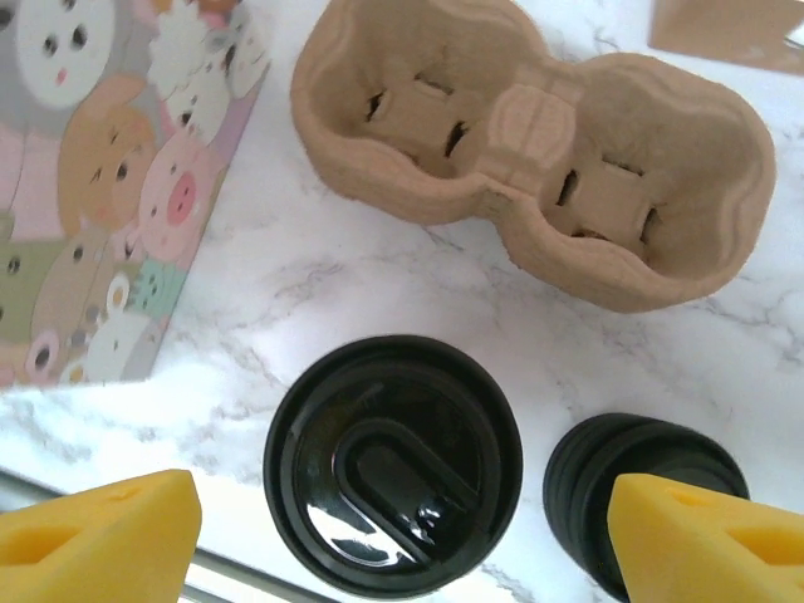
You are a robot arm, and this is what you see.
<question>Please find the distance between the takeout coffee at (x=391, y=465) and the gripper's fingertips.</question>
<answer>6.5 cm</answer>
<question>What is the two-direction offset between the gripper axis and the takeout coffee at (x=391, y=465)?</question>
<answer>left: 0.4 cm; down: 4.1 cm</answer>
